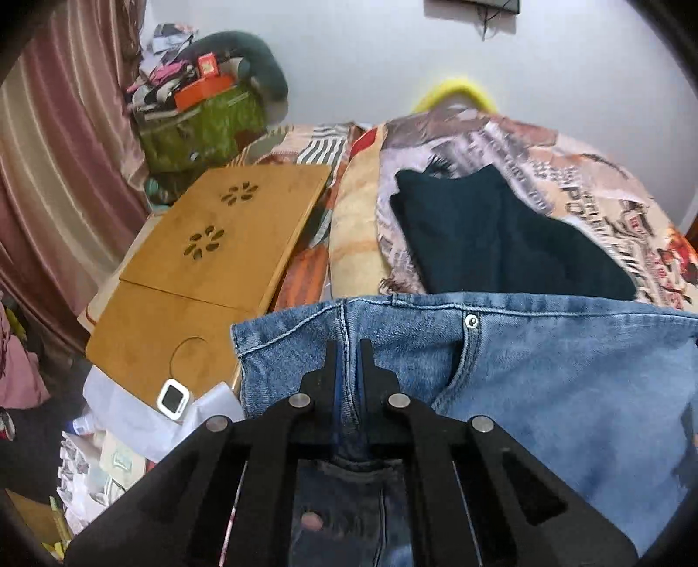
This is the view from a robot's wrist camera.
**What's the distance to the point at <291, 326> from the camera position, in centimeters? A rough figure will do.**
~14 cm

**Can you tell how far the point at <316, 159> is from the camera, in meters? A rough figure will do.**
~0.58 m

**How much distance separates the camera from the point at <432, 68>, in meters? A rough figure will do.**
~0.90 m

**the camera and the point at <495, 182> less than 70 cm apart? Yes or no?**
yes

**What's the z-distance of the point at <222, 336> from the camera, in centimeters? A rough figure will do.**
~30 cm

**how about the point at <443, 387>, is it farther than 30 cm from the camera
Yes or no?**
no

